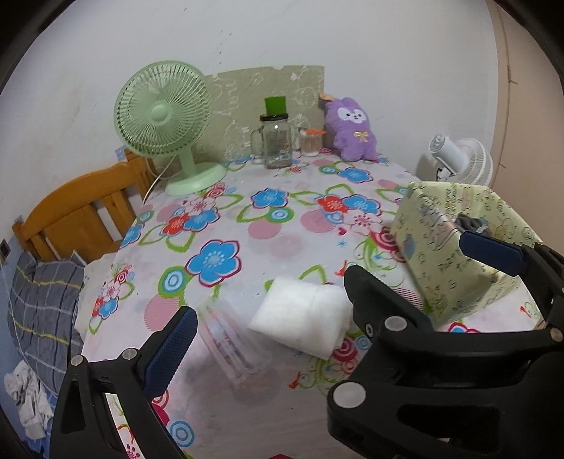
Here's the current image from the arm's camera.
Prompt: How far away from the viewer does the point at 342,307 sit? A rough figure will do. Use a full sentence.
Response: The distance from the camera to the point at 342,307 is 20 cm.

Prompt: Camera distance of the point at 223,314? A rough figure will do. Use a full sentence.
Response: The point at 223,314 appears at a camera distance of 23 cm.

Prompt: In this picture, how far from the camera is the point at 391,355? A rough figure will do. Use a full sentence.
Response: The depth of the point at 391,355 is 5 cm.

